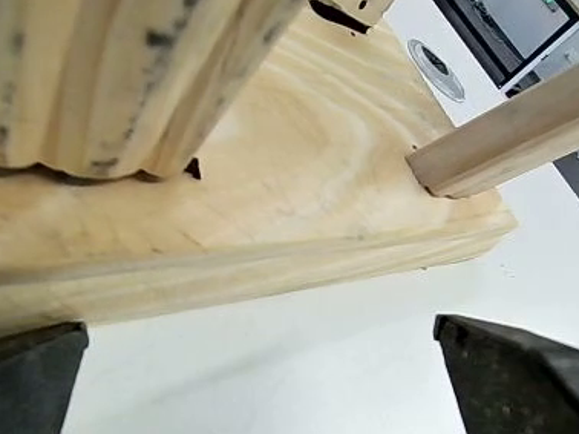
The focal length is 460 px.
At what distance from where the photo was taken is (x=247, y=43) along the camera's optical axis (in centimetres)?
7.7

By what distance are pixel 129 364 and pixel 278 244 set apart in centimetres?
4.6

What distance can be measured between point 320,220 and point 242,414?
0.188 ft

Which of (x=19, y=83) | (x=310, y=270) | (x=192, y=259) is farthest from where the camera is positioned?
(x=310, y=270)

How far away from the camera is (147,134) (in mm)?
82

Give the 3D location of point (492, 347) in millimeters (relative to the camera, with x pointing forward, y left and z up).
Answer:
(78, -34, -22)

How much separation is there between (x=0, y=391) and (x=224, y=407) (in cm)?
6.2

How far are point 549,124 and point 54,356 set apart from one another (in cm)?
16.3

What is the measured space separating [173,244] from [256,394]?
0.055 metres

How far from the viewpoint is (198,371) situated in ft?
0.381

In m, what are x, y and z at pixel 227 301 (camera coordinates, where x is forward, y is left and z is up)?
(0.133, 0.018, -0.025)

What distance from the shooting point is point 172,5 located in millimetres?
66

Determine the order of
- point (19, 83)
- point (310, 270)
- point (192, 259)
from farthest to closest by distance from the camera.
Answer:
point (310, 270) → point (192, 259) → point (19, 83)

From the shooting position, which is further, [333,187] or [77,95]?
[333,187]

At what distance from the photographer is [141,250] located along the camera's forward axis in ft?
0.285

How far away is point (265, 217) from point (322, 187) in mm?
31

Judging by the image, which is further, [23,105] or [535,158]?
[535,158]

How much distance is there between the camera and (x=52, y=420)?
0.078m

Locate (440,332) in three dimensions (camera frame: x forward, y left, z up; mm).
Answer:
(97, -32, -24)

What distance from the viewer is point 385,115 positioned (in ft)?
0.680

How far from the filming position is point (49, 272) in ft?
0.250

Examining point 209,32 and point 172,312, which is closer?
point 209,32

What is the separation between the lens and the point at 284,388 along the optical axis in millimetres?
129
